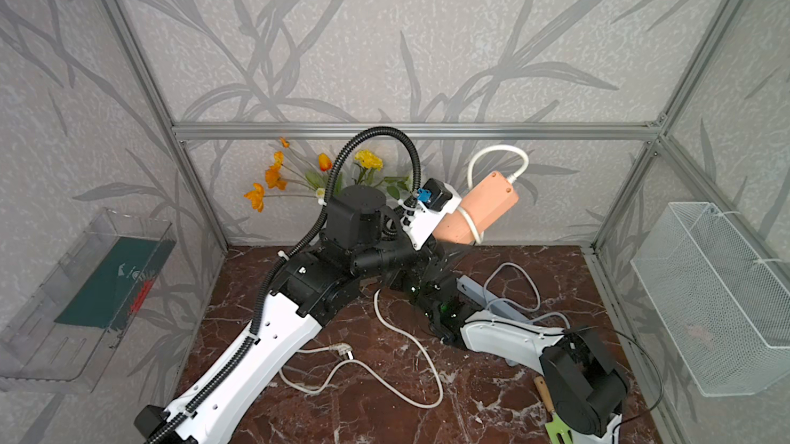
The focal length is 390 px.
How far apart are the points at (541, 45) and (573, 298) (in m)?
0.644
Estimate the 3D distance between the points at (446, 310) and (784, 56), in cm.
73.6
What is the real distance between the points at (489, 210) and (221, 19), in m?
0.690
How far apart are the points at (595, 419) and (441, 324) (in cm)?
28.9
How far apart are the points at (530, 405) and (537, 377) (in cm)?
6.9
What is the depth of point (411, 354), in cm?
99.0
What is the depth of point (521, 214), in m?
1.191
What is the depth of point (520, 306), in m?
1.058
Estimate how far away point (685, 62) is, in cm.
85.9
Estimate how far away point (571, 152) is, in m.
1.036
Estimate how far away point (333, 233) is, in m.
0.467
